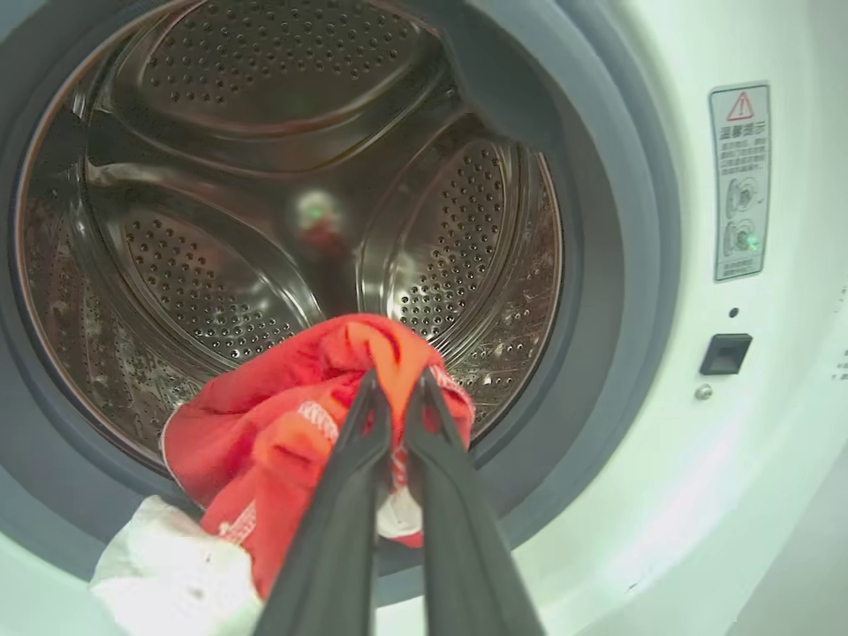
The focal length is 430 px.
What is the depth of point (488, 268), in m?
0.518
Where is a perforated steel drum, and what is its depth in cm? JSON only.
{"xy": [230, 176], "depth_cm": 47.5}
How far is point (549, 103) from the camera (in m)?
0.169
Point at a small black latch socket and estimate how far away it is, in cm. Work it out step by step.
Location: (723, 353)
Opposite edges: (717, 375), (733, 334)
Span in the image = √((733 - 717)² + (375 - 334)²) = 44 px
Real span ≈ 2.2 cm
Depth = focal length × real span / span in the image = 430 × 2.2 / 44 = 21.5 cm
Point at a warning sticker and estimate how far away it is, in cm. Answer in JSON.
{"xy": [741, 180], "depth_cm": 17.3}
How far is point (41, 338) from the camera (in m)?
0.235
